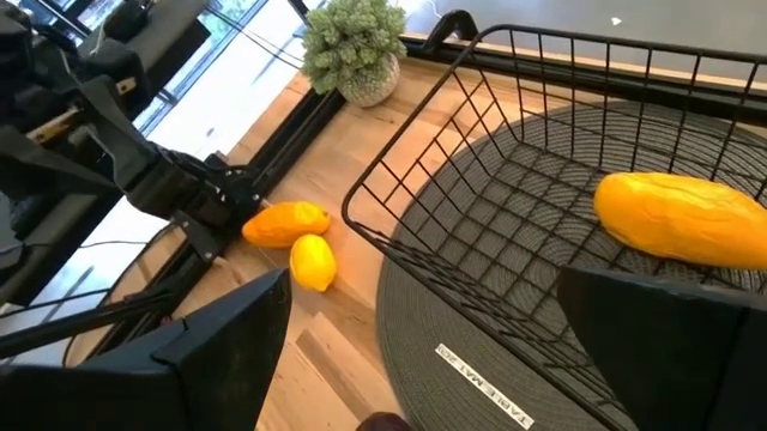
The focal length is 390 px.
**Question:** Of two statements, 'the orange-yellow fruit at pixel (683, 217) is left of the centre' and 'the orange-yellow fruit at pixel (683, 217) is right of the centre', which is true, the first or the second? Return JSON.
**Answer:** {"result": "the second"}

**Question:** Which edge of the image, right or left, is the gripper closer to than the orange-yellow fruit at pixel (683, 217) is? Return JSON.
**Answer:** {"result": "left"}

